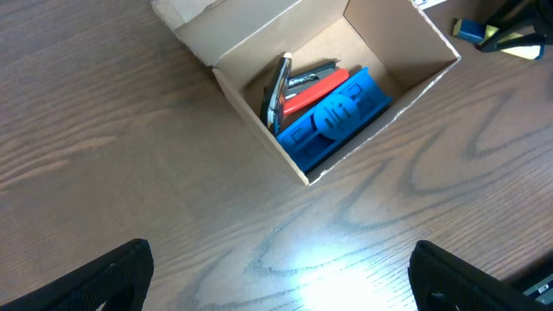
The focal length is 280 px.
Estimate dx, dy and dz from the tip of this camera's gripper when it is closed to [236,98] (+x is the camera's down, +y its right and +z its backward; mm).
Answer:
(-85, -37, -153)

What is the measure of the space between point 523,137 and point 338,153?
263mm

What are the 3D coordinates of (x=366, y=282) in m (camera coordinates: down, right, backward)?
(0.151, 0.106, -0.335)

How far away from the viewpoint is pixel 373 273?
33.6 centimetres

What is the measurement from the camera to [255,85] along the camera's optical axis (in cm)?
35.1

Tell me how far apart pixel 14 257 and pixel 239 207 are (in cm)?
26.5

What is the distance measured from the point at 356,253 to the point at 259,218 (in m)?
0.12

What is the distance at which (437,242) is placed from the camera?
34.3 centimetres

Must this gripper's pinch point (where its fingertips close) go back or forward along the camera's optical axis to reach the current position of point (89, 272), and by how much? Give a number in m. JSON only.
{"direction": "back", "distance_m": 0.027}

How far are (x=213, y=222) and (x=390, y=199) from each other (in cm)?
21.6

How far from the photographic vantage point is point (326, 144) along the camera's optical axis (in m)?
0.32

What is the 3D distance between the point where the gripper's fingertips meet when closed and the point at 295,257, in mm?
255

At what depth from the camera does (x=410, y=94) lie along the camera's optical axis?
30.2 centimetres

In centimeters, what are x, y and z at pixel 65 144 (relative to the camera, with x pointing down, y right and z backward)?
(-1.4, -25.8, -33.5)

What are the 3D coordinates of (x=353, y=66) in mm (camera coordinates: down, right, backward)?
(-115, 96, -359)

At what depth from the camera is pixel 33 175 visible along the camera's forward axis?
1.084 ft

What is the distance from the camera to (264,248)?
0.33 metres

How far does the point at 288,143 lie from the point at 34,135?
1.005 ft

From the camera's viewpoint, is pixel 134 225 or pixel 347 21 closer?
pixel 134 225

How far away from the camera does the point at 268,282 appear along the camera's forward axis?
1.084ft

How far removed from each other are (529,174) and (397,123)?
0.602 ft

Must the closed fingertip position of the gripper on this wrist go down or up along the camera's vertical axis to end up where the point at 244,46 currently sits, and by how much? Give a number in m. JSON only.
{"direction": "up", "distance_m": 0.135}

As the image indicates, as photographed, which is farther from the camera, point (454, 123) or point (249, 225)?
point (454, 123)

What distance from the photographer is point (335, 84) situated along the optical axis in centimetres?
33.2

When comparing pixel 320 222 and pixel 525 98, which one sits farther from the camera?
pixel 525 98
